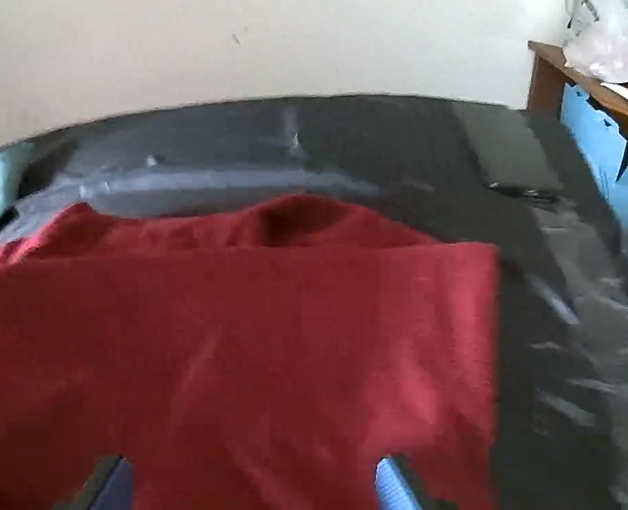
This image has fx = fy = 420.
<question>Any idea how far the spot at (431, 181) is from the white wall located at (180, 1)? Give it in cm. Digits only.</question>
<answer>102.5</answer>
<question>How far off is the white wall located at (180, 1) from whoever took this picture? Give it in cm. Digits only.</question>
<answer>97.9</answer>
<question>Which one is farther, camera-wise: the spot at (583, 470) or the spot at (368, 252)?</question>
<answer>spot at (368, 252)</answer>
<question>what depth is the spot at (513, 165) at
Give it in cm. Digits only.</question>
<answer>31.9</answer>
